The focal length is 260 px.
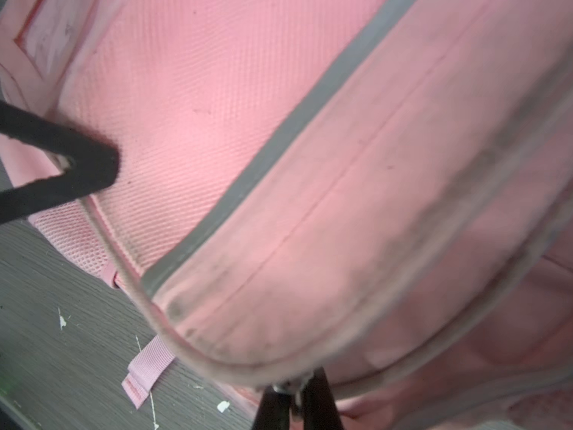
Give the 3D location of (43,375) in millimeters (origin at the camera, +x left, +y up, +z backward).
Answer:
(243, -151, -267)

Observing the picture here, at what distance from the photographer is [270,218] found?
72mm

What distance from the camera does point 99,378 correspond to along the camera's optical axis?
0.790 ft

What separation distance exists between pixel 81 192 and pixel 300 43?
0.266 ft

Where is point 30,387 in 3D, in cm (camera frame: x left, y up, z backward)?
(26.1, -16.5, -27.3)

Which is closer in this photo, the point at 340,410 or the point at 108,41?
the point at 108,41

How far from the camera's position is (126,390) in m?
0.229

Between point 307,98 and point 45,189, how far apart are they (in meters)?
0.084

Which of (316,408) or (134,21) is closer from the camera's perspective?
(316,408)

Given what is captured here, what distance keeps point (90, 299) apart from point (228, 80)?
265 mm

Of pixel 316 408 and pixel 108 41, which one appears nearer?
pixel 316 408

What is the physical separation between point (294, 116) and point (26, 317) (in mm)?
367

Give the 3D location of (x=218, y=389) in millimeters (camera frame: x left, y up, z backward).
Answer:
(52, -126, -199)

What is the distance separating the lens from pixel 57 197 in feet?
0.276

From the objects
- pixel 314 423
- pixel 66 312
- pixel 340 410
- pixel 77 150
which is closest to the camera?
pixel 314 423

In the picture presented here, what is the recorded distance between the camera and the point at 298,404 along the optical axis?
6.7cm

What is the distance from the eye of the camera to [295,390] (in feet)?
0.234

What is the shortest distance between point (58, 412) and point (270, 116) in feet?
1.140

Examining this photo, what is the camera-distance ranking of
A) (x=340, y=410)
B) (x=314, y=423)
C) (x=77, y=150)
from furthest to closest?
(x=340, y=410), (x=77, y=150), (x=314, y=423)

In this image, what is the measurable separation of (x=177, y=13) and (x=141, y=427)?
281mm

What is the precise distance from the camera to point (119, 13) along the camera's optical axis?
0.309 feet

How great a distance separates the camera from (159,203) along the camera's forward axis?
0.086m

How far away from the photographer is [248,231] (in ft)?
0.243
